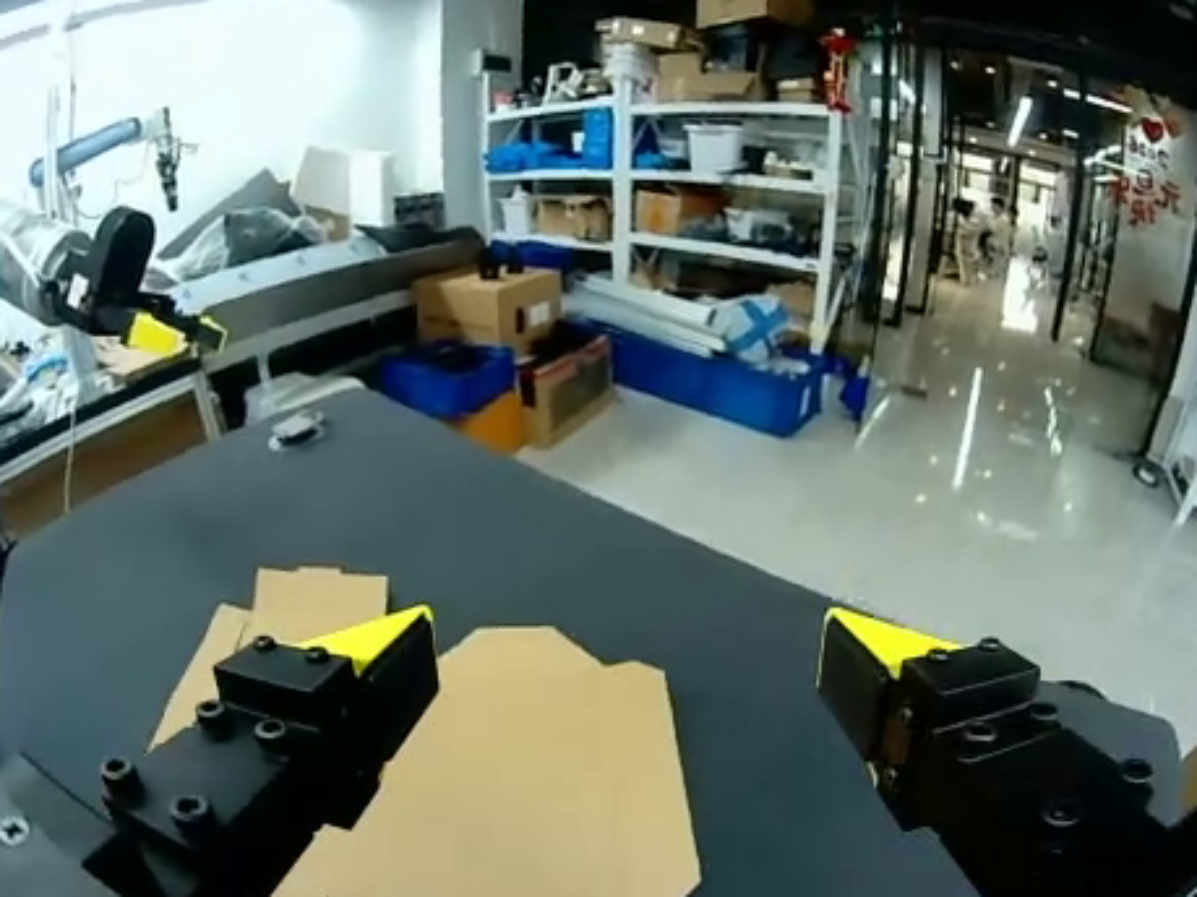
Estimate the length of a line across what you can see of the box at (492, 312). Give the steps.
Physical size ≈ 60.8 cm
Edges: (419, 316), (560, 310)
Size in the image = √((560 − 419)² + (316 − 310)²) = 141 px
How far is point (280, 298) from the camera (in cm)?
170.8
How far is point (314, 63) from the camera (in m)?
2.503
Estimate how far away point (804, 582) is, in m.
1.499
